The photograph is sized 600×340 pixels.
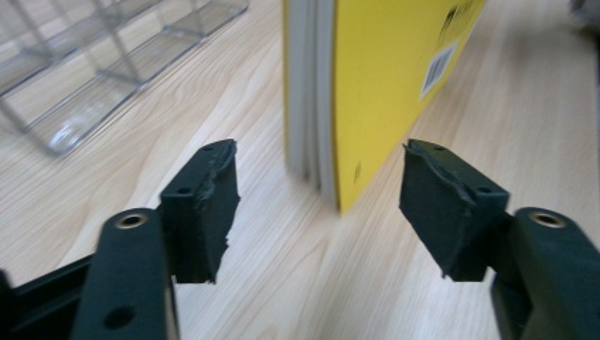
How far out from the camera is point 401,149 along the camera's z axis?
7.83 inches

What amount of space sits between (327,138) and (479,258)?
72mm

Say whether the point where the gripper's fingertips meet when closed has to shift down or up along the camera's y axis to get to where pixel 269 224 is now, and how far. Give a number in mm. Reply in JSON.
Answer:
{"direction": "down", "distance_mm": 22}

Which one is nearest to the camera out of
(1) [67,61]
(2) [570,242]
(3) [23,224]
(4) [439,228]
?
(2) [570,242]

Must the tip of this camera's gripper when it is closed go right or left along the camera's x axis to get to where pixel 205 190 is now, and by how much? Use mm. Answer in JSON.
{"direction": "left", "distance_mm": 33}

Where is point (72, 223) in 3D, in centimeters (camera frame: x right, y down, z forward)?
(-12.6, 2.9, 16.9)

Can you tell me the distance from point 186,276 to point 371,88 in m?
0.103

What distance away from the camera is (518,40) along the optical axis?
11.01 inches

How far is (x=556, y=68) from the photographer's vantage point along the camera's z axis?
0.252m

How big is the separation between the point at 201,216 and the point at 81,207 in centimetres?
14.5

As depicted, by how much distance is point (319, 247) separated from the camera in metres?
0.158

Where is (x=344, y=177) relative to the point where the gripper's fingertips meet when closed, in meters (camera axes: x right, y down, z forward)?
(0.012, -0.004, 0.038)

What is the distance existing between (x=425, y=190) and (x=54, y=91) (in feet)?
0.936

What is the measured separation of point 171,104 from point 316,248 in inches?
6.16

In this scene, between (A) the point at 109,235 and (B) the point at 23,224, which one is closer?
(A) the point at 109,235

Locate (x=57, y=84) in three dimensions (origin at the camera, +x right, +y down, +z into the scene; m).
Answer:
(-0.198, -0.070, 0.248)

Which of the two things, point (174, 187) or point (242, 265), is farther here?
point (242, 265)

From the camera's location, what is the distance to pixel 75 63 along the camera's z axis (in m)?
0.267

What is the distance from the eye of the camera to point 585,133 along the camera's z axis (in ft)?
0.674

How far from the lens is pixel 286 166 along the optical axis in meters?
0.192

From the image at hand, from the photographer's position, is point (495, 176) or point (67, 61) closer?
point (495, 176)

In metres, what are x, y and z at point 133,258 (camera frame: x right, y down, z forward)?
(-0.033, 0.017, 0.060)

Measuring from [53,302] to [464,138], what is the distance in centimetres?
22.0

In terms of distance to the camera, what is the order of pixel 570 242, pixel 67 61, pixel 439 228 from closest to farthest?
pixel 570 242 < pixel 439 228 < pixel 67 61

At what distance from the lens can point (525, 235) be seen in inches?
2.56

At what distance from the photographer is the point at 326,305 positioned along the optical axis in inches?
5.55

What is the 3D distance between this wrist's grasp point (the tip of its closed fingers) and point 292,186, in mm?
71
